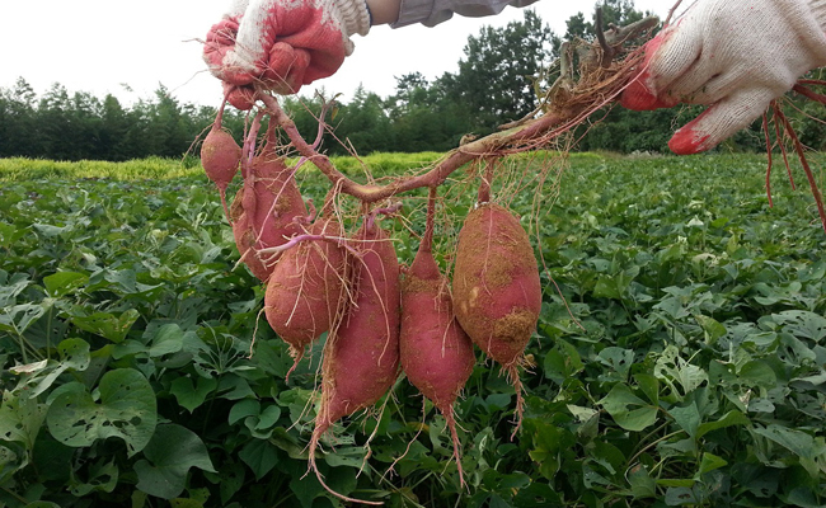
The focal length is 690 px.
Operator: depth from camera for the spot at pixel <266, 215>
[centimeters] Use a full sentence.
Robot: The estimated depth of the spot at pixel <266, 215> from the camera is 62.9 cm.
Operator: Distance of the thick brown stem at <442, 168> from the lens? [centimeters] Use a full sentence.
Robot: The z-distance from the camera to the thick brown stem at <442, 168> is 55.8 cm.
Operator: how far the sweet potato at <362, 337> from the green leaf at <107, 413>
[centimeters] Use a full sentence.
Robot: The segment joining the sweet potato at <362, 337> and the green leaf at <107, 413> has a length of 22.5 cm.
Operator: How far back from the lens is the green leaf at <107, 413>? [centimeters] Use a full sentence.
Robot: The camera's distance to the green leaf at <107, 413> comes out to 58.0 cm.
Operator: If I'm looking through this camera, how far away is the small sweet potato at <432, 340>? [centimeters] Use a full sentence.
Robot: Measured from the camera, the small sweet potato at <432, 340> is 55.9 cm away.
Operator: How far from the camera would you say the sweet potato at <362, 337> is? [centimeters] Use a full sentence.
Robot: The picture puts the sweet potato at <362, 337> at a depth of 57.2 cm.
